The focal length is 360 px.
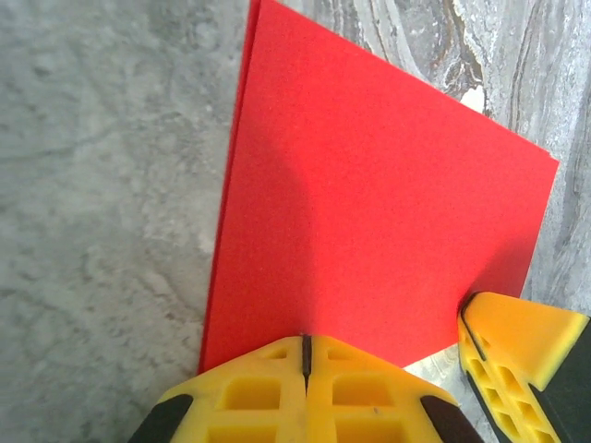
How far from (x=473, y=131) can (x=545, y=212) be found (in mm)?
119

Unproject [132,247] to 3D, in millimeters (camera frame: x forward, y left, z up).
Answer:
(60, 28, -4)

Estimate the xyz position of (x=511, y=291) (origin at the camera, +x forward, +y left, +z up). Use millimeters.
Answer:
(201, -118, -39)

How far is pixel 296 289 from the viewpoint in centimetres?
8.9

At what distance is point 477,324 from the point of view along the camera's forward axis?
0.148 meters

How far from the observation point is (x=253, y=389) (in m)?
0.071

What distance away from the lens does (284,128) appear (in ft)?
0.245

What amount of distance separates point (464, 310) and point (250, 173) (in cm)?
12.5

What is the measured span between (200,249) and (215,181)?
13 millimetres

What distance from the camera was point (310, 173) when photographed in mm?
82

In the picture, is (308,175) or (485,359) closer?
(308,175)

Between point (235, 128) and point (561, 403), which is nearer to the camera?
point (235, 128)

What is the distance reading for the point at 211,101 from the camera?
63 mm

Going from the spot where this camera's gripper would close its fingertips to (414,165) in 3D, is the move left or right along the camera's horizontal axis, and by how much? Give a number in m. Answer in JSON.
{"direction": "right", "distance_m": 0.033}

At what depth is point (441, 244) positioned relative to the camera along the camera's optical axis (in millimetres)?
133

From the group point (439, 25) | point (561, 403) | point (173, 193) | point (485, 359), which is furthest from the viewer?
point (485, 359)

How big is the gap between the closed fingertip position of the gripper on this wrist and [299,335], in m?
0.006

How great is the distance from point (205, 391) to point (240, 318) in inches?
0.70

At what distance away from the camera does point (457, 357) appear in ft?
0.561

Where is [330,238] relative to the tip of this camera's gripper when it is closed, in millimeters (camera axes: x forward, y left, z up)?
(-1, -6, 31)

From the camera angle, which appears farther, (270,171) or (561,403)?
(561,403)

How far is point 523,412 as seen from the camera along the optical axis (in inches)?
5.44

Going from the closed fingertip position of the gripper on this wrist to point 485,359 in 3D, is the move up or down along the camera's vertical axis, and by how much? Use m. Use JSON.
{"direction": "down", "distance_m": 0.022}

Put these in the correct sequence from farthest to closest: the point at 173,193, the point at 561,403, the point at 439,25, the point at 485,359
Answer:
the point at 485,359 > the point at 561,403 > the point at 439,25 > the point at 173,193

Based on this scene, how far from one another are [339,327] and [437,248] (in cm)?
5.1

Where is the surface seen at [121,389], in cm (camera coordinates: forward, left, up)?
(6.5, 3.2, -3.0)

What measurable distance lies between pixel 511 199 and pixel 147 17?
0.552ft
